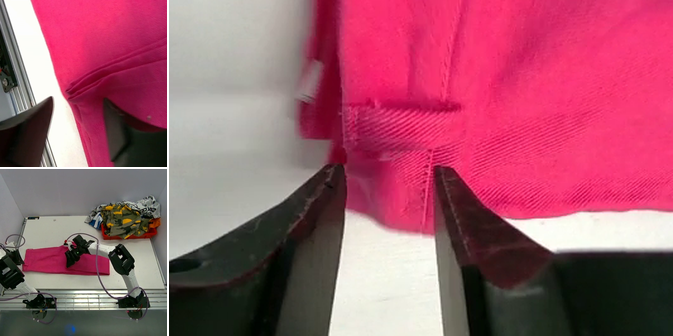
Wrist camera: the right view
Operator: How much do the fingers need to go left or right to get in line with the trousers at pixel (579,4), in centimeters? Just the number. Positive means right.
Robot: +6.4
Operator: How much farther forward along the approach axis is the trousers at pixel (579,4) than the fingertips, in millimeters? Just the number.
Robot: 57
